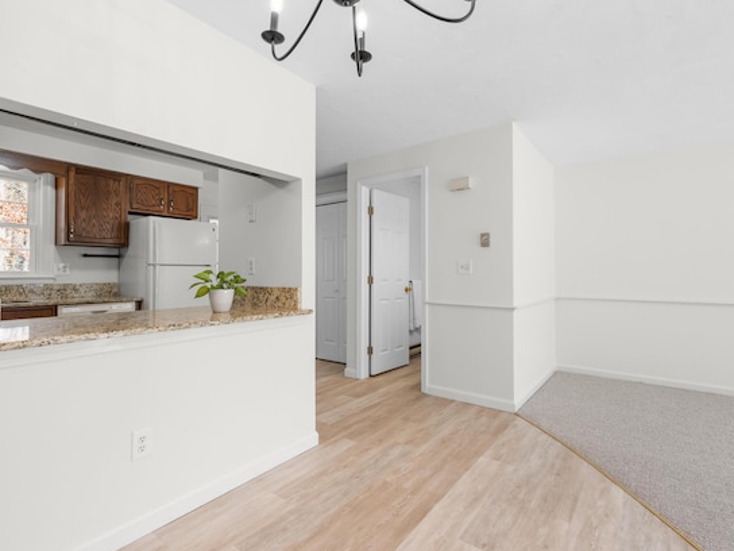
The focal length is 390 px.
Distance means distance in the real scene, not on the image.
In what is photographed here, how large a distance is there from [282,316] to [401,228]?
8.76ft

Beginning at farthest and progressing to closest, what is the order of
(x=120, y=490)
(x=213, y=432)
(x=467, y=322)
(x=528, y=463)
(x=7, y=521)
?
(x=467, y=322) > (x=528, y=463) > (x=213, y=432) > (x=120, y=490) > (x=7, y=521)

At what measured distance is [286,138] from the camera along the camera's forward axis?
7.91ft

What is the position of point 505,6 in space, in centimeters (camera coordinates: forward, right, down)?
(184, 64, -126)

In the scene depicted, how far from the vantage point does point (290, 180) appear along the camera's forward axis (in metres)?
2.53

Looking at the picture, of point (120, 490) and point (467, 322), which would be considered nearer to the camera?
point (120, 490)

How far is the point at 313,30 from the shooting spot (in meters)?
2.01

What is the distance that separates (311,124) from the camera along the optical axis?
2583 mm

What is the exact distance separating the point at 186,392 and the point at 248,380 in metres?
0.37

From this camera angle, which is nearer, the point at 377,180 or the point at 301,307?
the point at 301,307

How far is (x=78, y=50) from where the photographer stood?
1515mm

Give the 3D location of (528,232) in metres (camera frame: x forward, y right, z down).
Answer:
(3.60, 1.46, -0.39)

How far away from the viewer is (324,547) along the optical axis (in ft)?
5.35

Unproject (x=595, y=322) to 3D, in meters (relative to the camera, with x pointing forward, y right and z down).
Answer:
(4.38, 2.52, 0.51)

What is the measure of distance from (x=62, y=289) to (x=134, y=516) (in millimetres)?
3237

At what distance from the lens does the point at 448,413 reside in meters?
3.18

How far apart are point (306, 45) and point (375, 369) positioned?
3162mm

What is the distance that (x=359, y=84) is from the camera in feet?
8.49

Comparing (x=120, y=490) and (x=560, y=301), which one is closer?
(x=120, y=490)

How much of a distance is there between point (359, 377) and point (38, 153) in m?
3.79

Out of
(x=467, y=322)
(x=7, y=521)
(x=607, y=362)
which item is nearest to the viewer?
(x=7, y=521)

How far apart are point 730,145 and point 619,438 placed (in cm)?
298

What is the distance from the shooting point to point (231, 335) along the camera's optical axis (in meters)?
2.07
